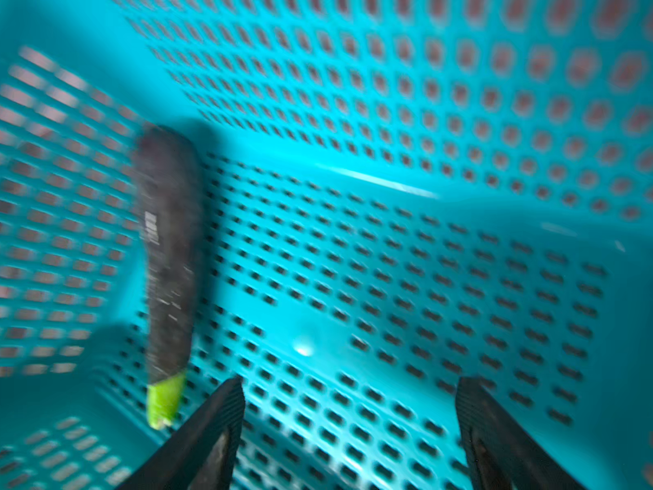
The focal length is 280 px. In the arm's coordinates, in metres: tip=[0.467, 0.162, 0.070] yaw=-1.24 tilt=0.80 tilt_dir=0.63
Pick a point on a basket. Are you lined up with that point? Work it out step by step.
Basket: at (428, 84)
Where the gripper would land if lowered vertically: (379, 374)
Offset right in the picture ~ 0.034 m
Offset up in the picture ~ 0.106 m
Picture right, in the arm's axes = (cos(yaw), sin(yaw)) = (cos(-1.24), sin(-1.24)) = (0.325, -0.946)
Picture up, in the arm's axes = (-sin(yaw), cos(yaw)) = (0.946, 0.325)
Move = offset right * picture right + offset up * picture up = 0.034 * (0.325, -0.946) + 0.106 * (0.946, 0.325) = (0.111, 0.002) m
New position = tip + move = (0.467, 0.162) + (0.111, 0.002) = (0.578, 0.164) m
Distance to move = sqrt(0.111**2 + 0.002**2) = 0.111 m
Lined up (within 0.02 m)? 0.111 >= 0.02, so no
